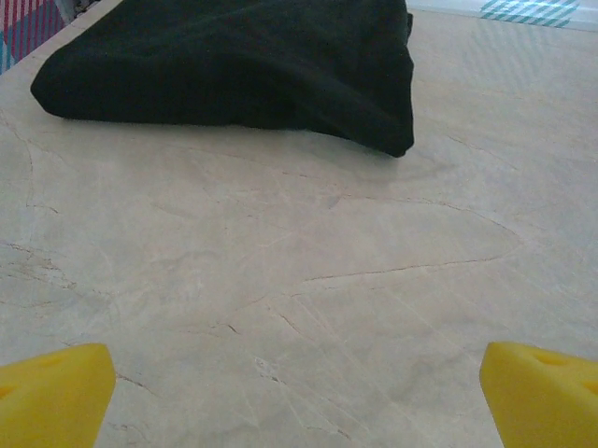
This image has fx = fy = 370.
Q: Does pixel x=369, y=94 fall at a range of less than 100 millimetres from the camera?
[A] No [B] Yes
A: A
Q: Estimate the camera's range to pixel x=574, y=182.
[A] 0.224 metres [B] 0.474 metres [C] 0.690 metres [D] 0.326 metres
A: A
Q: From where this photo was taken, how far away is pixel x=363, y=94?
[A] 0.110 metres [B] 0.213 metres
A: B
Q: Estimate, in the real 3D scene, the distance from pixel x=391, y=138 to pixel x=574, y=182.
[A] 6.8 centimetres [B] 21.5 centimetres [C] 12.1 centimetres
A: C
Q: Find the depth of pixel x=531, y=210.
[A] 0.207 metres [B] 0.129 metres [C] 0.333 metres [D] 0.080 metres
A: A
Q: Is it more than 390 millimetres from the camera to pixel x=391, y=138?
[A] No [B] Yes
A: A
